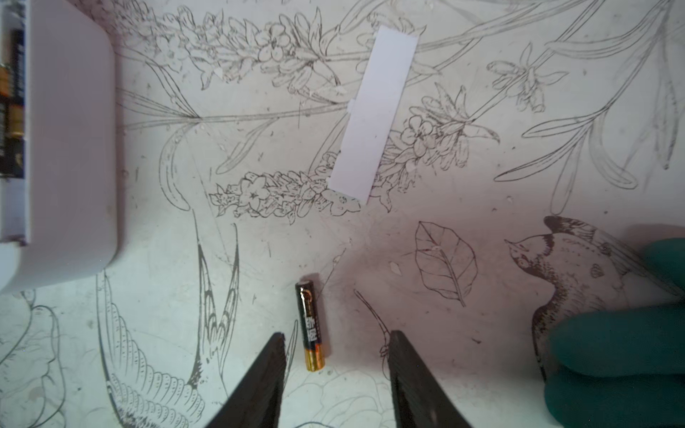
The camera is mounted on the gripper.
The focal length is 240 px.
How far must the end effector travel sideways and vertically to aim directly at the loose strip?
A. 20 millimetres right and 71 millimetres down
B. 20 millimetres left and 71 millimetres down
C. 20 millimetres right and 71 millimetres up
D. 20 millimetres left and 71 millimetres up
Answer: C.
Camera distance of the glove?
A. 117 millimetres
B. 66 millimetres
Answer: A.
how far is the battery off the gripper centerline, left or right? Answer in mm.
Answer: 14 millimetres left
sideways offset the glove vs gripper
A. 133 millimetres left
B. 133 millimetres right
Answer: B.
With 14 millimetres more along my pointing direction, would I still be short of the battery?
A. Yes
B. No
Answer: A.
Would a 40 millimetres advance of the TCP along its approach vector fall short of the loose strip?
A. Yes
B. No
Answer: A.
